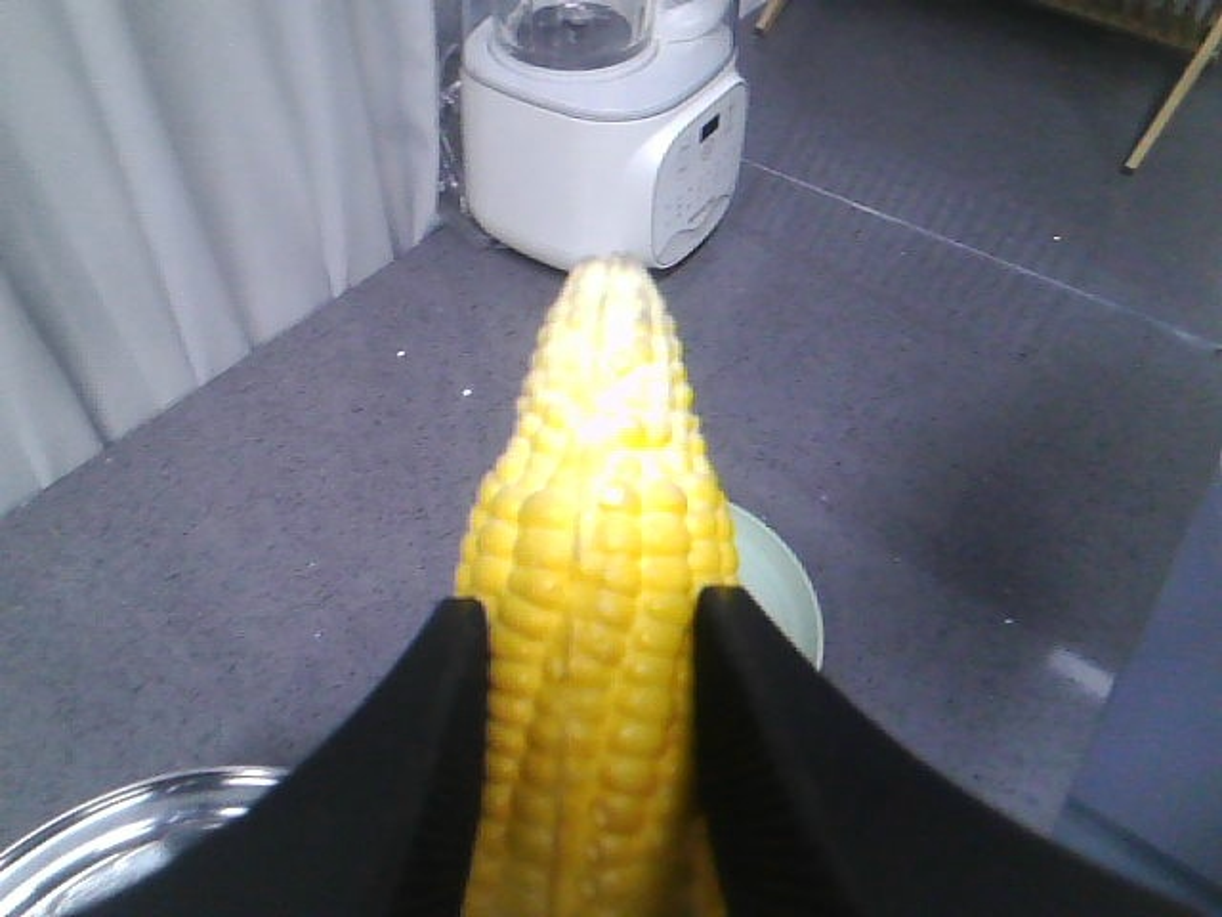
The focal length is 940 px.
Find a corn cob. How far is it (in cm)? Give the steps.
Location: (600, 530)
Opposite edges: (457, 587), (701, 587)
Size in the image = 701 - 457 = 244 px
True size ~ 3.1 cm
Distance = focal length * true size / size in the image = 940 * 3.1 / 244 = 11.9 cm
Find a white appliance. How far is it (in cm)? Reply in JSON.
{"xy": [604, 106], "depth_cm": 68.4}
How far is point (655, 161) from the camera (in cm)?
69.7
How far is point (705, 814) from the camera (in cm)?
10.5
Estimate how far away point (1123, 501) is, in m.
0.657
